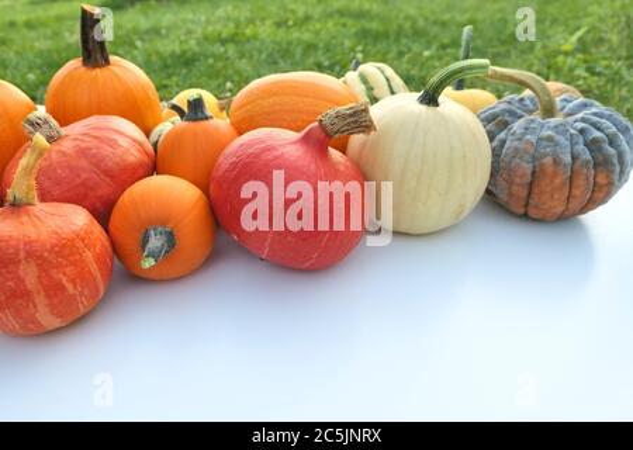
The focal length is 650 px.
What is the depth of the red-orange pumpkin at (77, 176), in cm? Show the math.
Edge pixels: (23, 127), (154, 163)
Real span ≈ 18.1 cm
Span in pixels = √((154 − 23)² + (163 − 127)²) = 136 px
Distance = focal length × real span / span in pixels = 650 × 18.1 / 136 = 86.5 cm
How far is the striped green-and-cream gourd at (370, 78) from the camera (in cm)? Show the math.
Edge pixels: (340, 78), (409, 90)
Real span ≈ 12.2 cm
Span in pixels = √((409 − 340)² + (90 − 78)²) = 70 px
Distance = focal length × real span / span in pixels = 650 × 12.2 / 70 = 113.3 cm
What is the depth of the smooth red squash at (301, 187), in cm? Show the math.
Edge pixels: (208, 189), (364, 189)
Real span ≈ 20.2 cm
Span in pixels = 364 − 208 = 156 px
Distance = focal length × real span / span in pixels = 650 × 20.2 / 156 = 84.2 cm
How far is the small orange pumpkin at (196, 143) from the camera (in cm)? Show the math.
Edge pixels: (200, 94), (159, 173)
Real span ≈ 12.7 cm
Span in pixels = √((200 − 159)² + (173 − 94)²) = 89 px
Distance = focal length × real span / span in pixels = 650 × 12.7 / 89 = 92.8 cm
